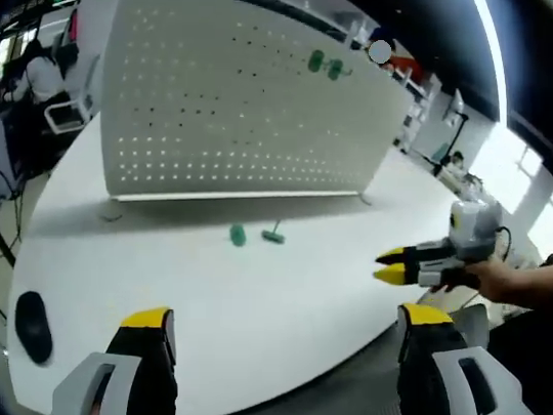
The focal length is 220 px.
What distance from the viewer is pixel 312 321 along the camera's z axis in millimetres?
293

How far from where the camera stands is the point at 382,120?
1.639 ft

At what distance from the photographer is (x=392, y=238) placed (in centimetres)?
54.2

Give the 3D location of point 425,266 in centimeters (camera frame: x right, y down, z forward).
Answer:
(19.3, 7.8, 22.8)

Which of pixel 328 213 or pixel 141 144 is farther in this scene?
pixel 328 213

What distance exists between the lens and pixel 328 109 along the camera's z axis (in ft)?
1.348

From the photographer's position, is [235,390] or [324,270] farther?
[324,270]

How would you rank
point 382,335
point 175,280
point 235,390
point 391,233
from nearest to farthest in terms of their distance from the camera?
point 235,390 → point 175,280 → point 382,335 → point 391,233

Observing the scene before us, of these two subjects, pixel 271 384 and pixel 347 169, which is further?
pixel 347 169

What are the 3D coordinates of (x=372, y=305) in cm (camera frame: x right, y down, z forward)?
(17.4, 18.0, 34.2)

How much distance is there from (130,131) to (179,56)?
13.9 centimetres

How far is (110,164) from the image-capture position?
0.953 ft

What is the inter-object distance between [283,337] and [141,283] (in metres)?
0.211

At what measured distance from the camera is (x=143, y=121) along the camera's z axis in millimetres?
278

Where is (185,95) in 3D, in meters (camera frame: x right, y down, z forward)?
(-0.142, -0.172, 0.285)

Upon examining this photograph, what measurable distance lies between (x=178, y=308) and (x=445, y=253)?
0.373 m

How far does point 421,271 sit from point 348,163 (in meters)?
0.388

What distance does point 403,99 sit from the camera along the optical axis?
1.567 ft

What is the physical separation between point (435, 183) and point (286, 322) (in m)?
1.725

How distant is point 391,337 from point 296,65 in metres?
0.508

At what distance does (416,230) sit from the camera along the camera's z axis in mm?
638

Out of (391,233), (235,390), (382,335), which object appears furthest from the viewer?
(391,233)

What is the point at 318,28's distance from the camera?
213.6cm
